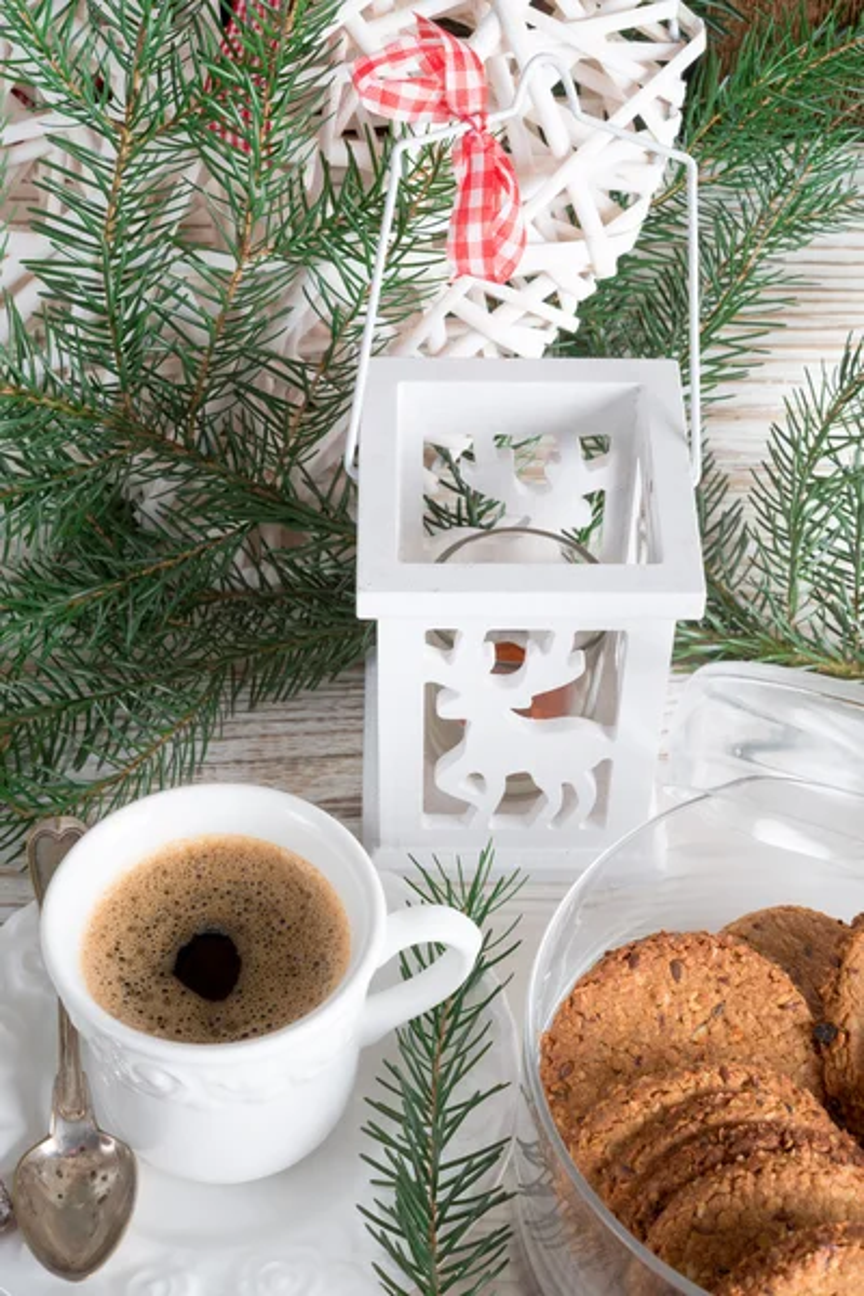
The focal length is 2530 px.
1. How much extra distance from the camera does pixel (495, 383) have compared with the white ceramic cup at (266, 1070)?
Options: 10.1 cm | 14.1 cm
10.1 cm
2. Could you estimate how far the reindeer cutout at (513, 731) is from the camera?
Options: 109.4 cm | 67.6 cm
67.6 cm
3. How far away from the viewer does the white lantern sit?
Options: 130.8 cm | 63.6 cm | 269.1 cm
63.6 cm
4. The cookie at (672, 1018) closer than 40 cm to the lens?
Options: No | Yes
No
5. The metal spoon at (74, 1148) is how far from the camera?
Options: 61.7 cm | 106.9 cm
61.7 cm
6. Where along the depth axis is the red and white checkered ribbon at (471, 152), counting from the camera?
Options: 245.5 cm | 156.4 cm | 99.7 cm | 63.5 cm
63.5 cm
